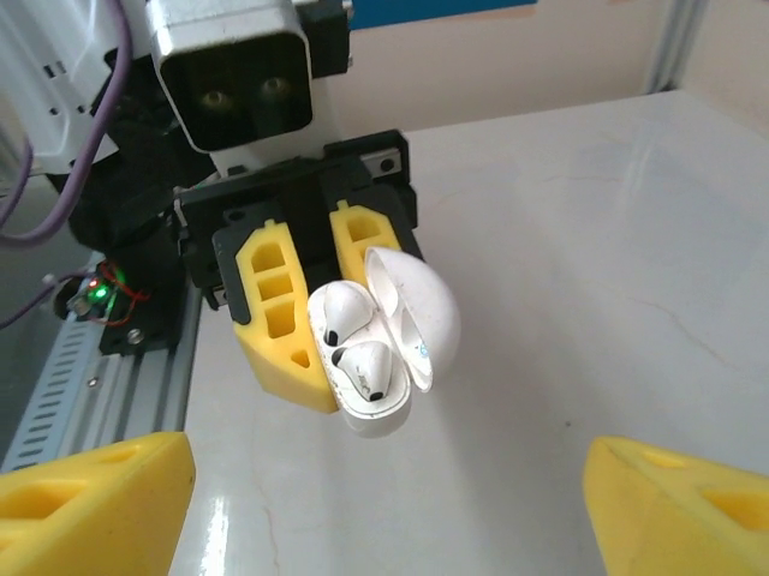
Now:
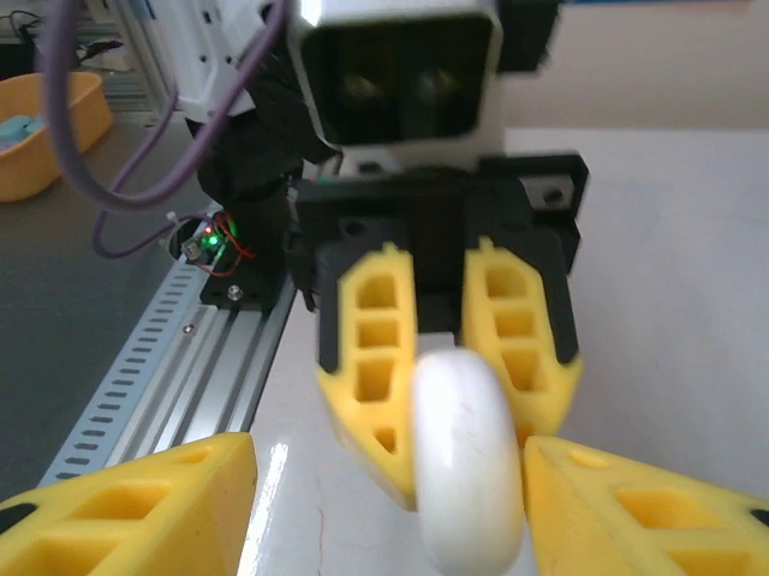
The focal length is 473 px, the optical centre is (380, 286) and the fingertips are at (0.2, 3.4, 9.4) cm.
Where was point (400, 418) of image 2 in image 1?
[307, 340]
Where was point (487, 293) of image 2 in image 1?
[351, 238]
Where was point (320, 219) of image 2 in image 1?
[206, 216]
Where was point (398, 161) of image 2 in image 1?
[259, 159]
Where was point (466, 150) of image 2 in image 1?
[311, 142]
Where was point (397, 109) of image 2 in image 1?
[249, 115]
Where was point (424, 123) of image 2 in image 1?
[273, 123]
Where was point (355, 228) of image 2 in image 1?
[237, 215]
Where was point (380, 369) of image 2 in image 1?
[283, 311]
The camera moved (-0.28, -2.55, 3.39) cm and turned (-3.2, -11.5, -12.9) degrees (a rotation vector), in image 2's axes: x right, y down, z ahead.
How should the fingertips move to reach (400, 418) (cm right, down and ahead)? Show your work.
In image 1: (307, 340)
Lens distortion: small
Without the rotation = (307, 340) rotated by (3.2, 11.5, 12.9) degrees = (395, 306)
Disparity in y = 306 - 418 = -112 px
Pixels from centre = 306 - 286 = 20 px
Depth = (focal length * move down - pixels from centre * move ahead) / disparity = (473 * (-2.55) - 20 * 3.39) / (-112) = (-1206.15 - 67.8) / (-112) = -1273.95 / (-112) = 11.4 cm
Right of the camera = (x - centre x) * depth / focal length = (400 - 380) * 11.4 / 473 = 0.5 cm
Down from the camera = (y - centre y) * depth / focal length = (418 - 286) * 11.4 / 473 = 3.2 cm
From the fingertips = (right, down, depth) - fingertips = (0.5, 3.2, 11.4) - (0.2, 3.4, 9.4) = (0.3, -0.2, 2.0) cm
Between the fingers? no
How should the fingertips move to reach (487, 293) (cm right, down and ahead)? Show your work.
In image 1: (351, 238)
Lens distortion: small
Without the rotation = (351, 238) rotated by (3.2, 11.5, 12.9) degrees = (461, 216)
Disparity in y = 216 - 293 = -77 px
Pixels from centre = 216 - 286 = -70 px
Depth = (focal length * move down - pixels from centre * move ahead) / disparity = (473 * (-2.55) - (-70) * 3.39) / (-77) = (-1206.15 - (-237.3)) / (-77) = -968.85 / (-77) = 12.6 cm
Right of the camera = (x - centre x) * depth / focal length = (487 - 380) * 12.6 / 473 = 2.9 cm
Down from the camera = (y - centre y) * depth / focal length = (293 - 286) * 12.6 / 473 = 0.2 cm
From the fingertips = (right, down, depth) - fingertips = (2.9, 0.2, 12.6) - (0.2, 3.4, 9.4) = (2.7, -3.2, 3.2) cm
Between the fingers? no
